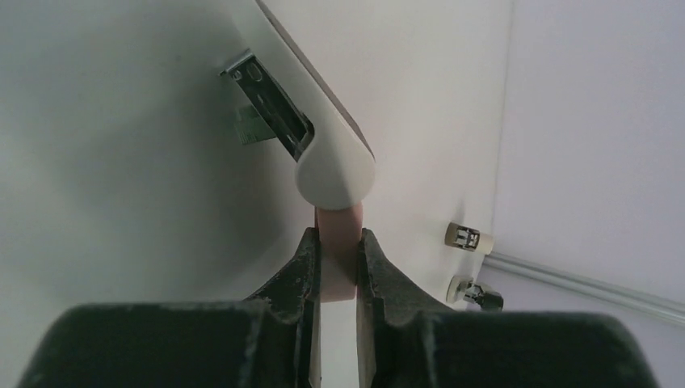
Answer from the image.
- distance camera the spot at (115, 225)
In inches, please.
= 3.5
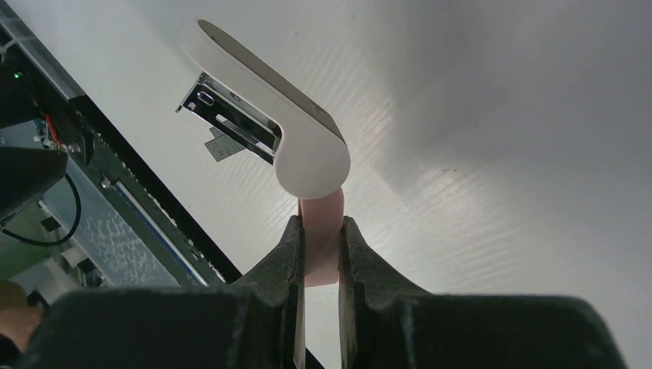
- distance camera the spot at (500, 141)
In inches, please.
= 5.2
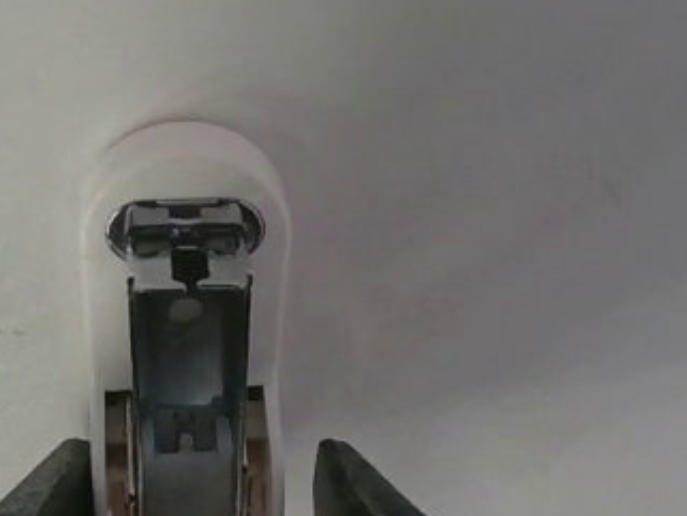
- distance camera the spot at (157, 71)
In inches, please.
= 4.4
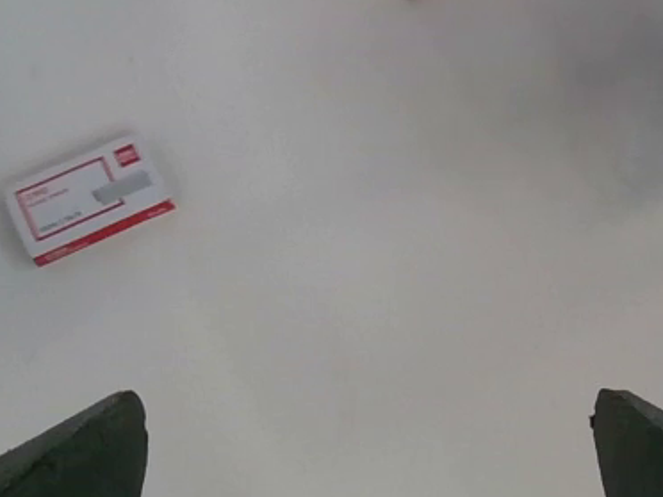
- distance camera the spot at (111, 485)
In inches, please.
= 5.1
